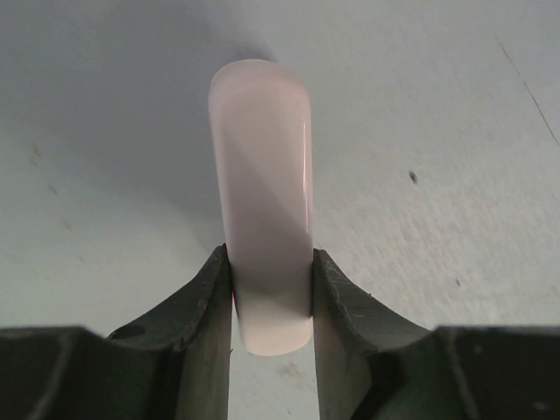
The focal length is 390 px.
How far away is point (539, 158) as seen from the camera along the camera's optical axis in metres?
0.170

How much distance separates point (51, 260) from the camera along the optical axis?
0.520ft

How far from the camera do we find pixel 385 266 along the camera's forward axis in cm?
18.1

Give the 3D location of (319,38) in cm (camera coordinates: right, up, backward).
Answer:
(1.4, 6.2, -14.0)

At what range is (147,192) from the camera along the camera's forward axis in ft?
0.502

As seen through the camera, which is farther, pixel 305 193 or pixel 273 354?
pixel 273 354

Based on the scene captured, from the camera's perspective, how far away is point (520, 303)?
0.201m

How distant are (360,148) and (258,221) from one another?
0.214ft

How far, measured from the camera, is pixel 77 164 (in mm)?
146

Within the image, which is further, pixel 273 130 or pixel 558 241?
pixel 558 241

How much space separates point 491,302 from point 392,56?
135 mm

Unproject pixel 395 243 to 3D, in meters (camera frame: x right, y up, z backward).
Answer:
(0.053, -0.015, -0.177)

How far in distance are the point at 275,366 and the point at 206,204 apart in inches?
3.69

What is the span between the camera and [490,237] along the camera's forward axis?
0.598 ft

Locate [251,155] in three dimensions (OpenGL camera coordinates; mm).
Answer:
(-8, 15, -104)

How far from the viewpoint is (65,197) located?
0.490 feet

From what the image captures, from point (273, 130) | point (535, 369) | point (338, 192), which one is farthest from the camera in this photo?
point (338, 192)

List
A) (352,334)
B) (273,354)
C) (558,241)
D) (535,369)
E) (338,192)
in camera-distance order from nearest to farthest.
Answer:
1. (535,369)
2. (352,334)
3. (273,354)
4. (338,192)
5. (558,241)

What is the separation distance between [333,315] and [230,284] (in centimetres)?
3.3

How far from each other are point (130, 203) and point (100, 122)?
0.108 ft

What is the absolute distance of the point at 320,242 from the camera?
17.1cm

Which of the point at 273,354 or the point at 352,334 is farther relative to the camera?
the point at 273,354

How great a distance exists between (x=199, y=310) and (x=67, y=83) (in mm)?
100
